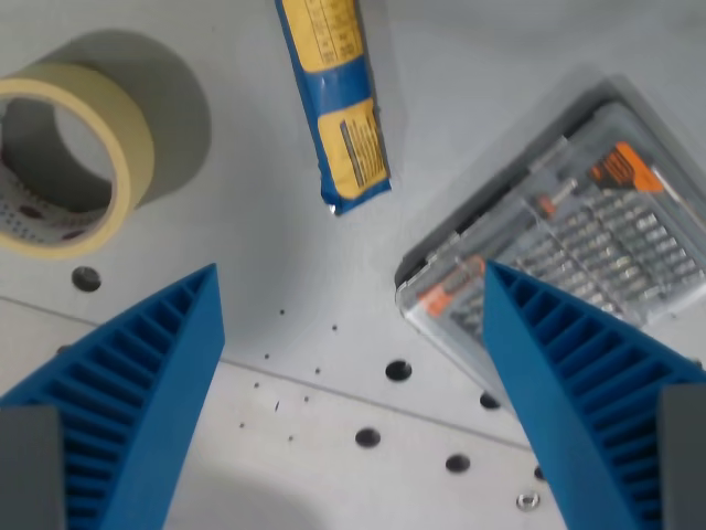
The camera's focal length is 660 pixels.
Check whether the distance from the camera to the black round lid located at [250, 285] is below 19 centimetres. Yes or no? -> I can't spot any black round lid.
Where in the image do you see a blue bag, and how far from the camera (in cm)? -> [338, 103], 34.8 centimetres
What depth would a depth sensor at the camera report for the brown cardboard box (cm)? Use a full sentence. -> This photo doesn't show any brown cardboard box.
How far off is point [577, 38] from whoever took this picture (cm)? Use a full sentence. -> Along the camera's viewing axis, point [577, 38] is 36.2 centimetres out.
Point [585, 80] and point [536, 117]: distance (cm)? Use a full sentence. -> The straight-line distance between point [585, 80] and point [536, 117] is 3.2 centimetres.
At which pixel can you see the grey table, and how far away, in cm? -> [331, 363], 45.2 centimetres
